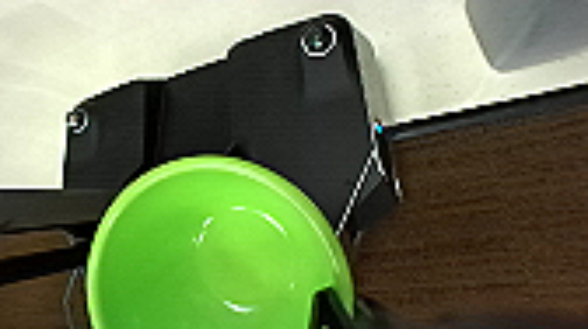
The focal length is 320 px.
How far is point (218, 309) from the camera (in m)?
0.17
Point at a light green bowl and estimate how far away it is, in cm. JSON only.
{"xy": [218, 246], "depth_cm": 17.5}
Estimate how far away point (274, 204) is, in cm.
16.3
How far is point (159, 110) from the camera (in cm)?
64.6
